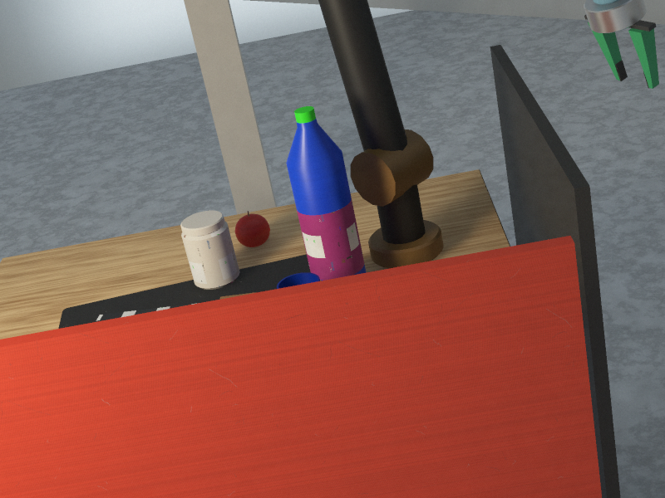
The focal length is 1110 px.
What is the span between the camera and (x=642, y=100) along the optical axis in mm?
4235

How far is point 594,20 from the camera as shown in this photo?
1.376 meters

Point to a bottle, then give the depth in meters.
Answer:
(323, 201), 1.690 meters

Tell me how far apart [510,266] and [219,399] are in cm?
37.5

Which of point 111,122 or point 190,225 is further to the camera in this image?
point 111,122

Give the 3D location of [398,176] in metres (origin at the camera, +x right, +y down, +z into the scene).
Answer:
(0.105, -0.115, 1.754)

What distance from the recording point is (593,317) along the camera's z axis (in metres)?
1.502

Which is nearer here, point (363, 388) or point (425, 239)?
point (363, 388)

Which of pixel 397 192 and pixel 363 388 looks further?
pixel 397 192

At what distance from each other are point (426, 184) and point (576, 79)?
2677 millimetres

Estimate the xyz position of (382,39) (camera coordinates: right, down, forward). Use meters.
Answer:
(0.261, -1.088, 5.742)

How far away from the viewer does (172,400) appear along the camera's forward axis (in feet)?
4.283

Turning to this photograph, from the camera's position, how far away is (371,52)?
171.9cm

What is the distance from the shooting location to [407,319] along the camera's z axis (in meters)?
1.267

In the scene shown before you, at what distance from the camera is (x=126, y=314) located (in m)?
1.846

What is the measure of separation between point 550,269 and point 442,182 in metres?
0.894

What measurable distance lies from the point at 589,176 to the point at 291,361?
260.4 centimetres

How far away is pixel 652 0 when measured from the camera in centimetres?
504.4
